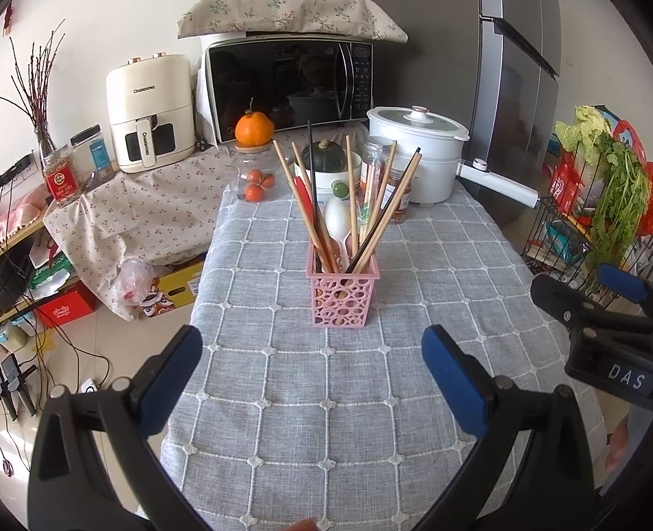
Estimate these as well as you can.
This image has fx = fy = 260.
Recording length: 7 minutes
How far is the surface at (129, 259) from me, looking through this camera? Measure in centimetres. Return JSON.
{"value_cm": 53.2}
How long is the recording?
7 minutes
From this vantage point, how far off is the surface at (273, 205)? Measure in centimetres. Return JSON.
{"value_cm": 53.7}
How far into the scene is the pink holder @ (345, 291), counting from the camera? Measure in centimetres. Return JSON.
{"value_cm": 28.8}
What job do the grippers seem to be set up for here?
They seem to be getting ready to handle the utensils on the table, though they aren't holding anything yet.
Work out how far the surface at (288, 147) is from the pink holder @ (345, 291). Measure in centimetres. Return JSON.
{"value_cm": 52.5}
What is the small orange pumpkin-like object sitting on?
It is sitting on top of a clear glass jar with small red-orange items inside.
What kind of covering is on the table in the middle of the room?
The table is covered with a grey cloth that has a white grid pattern.
